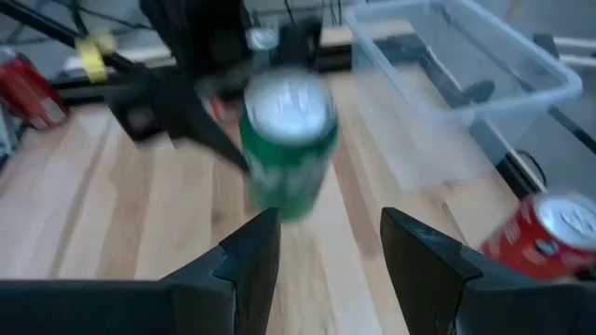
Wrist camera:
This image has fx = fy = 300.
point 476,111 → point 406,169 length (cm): 15
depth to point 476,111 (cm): 29
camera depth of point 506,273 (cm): 6
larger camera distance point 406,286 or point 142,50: point 142,50
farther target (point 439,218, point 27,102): point 27,102
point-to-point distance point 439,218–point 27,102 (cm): 63
